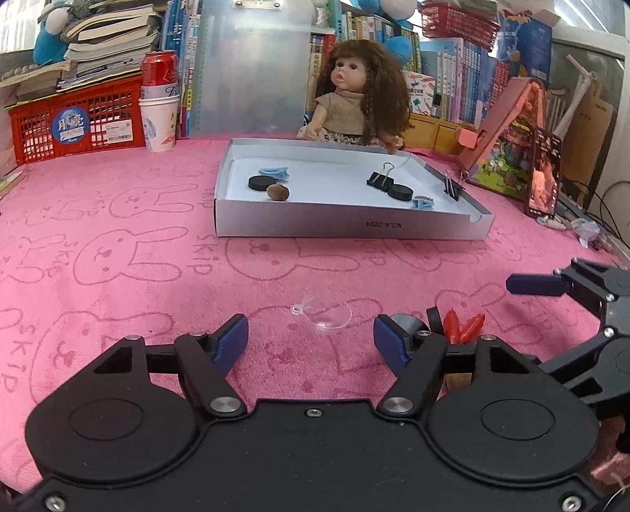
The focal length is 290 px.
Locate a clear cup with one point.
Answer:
(326, 315)

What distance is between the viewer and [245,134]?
53.2 cm

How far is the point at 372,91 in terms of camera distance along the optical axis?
0.450 m

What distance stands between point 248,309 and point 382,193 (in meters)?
0.257

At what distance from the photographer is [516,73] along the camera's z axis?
56.1 centimetres

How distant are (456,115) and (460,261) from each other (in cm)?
54.4

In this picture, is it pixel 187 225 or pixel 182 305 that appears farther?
pixel 187 225

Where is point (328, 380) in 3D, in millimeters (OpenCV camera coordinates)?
(8, 71, 148)

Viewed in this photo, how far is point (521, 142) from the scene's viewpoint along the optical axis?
1.428 feet

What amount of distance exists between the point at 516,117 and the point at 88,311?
65.8 centimetres

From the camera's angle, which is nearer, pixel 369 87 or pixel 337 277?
pixel 337 277

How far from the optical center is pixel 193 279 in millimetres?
198

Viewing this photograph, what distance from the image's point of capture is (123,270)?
192 millimetres

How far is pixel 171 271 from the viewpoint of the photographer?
201mm

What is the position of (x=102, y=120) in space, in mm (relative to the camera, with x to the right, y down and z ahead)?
(-415, -250, 425)

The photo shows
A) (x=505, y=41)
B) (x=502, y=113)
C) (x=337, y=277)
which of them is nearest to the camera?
(x=337, y=277)

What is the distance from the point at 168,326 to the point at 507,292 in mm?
281

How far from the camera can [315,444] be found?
0.159ft

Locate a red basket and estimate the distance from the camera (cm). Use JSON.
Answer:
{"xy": [79, 122], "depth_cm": 41.0}

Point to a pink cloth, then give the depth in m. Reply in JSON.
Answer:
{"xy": [117, 220], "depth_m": 0.248}
